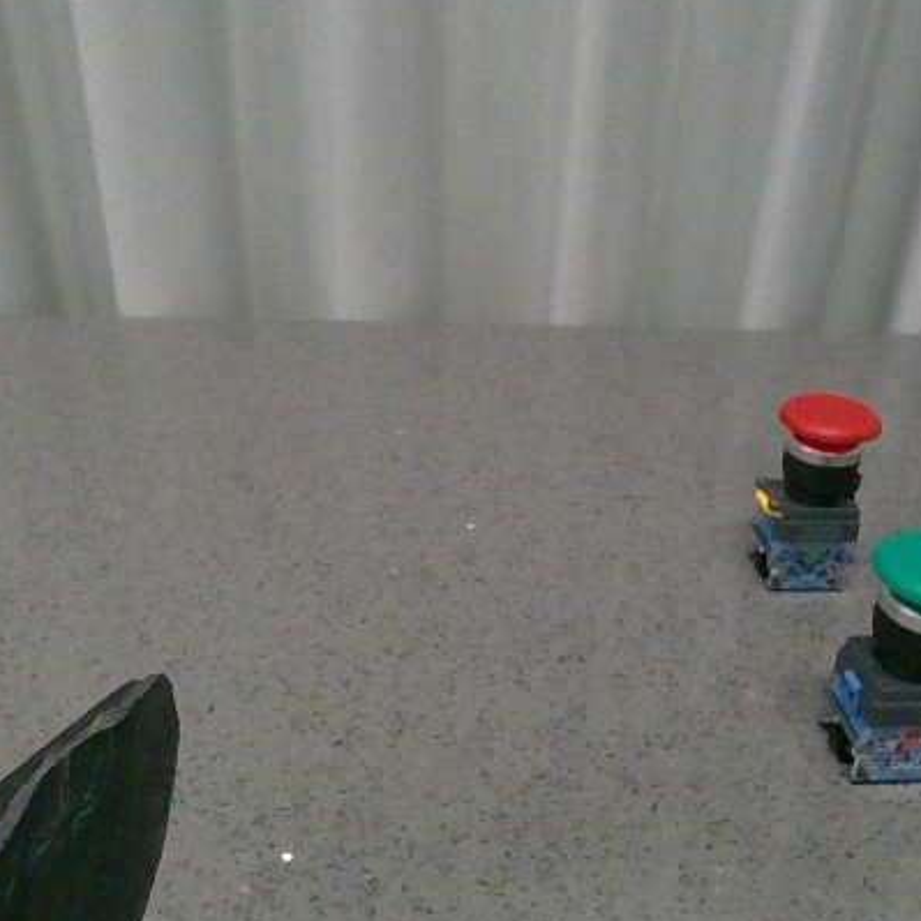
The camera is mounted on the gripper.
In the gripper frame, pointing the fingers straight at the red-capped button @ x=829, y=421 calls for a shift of 13.5 centimetres to the right and 8.3 centimetres down.
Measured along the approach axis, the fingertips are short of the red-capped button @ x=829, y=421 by 24.4 centimetres.
